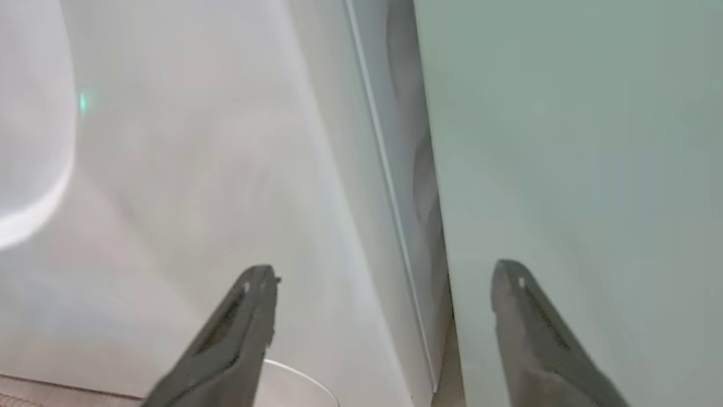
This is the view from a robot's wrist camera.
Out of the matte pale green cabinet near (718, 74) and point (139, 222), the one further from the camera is point (139, 222).
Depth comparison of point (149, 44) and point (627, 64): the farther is point (149, 44).
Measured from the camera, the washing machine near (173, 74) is 0.186 m away.
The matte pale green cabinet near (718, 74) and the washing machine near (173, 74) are 0.172 m apart.
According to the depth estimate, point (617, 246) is 0.207 m from the camera.
